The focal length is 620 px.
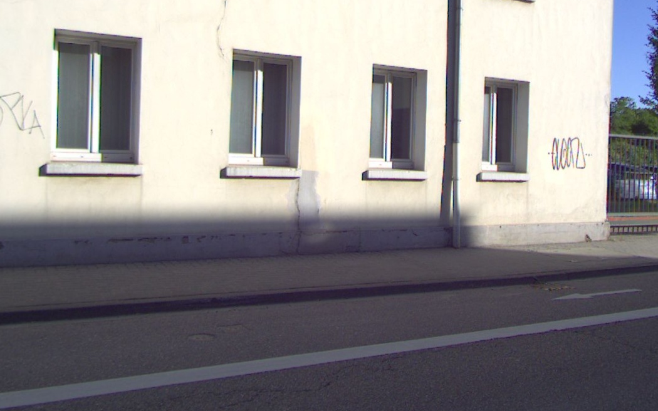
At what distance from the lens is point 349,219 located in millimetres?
9259

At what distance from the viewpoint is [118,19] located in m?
7.48

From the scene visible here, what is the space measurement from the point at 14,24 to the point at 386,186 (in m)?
5.47

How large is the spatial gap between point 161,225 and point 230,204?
96cm

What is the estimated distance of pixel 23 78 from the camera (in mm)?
7065

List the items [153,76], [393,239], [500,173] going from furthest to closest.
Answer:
1. [500,173]
2. [393,239]
3. [153,76]

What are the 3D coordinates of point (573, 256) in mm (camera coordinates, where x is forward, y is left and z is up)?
(9829, -3857, -760)

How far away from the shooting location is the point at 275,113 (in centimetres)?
909

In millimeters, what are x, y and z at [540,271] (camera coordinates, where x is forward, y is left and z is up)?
(8675, -2944, -874)

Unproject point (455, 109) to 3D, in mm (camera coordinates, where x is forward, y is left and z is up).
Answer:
(10076, -2084, 1524)

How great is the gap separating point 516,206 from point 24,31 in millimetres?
8054

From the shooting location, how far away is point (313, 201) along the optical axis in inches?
353

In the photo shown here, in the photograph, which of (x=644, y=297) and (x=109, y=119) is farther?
(x=109, y=119)

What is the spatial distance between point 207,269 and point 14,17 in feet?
12.1

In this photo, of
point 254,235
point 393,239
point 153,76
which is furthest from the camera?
point 393,239

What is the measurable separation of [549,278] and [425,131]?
9.39 feet

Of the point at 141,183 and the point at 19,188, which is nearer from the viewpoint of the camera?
the point at 19,188

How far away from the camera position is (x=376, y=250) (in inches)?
366

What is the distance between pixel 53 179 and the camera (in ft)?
23.9

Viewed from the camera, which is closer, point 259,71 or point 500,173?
point 259,71

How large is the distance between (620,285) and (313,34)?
207 inches

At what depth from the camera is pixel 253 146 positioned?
8781 millimetres

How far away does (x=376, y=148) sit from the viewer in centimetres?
979
